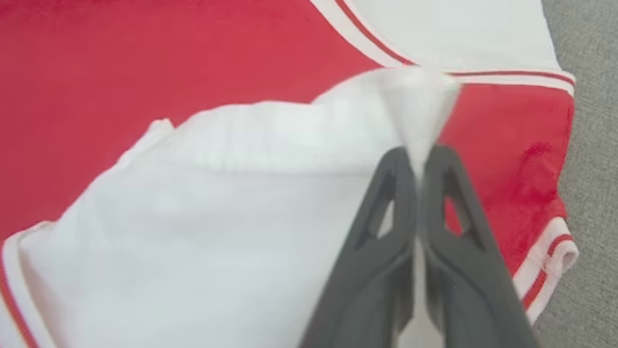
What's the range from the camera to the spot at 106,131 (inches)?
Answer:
approx. 9.2 inches
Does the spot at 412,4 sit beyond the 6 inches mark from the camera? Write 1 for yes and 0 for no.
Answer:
1
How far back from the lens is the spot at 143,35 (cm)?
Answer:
approx. 25.7 centimetres
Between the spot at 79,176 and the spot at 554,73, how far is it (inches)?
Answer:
approx. 7.3 inches
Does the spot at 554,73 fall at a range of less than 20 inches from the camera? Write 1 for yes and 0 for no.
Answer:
1
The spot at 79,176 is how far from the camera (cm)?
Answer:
approx. 22.4 centimetres
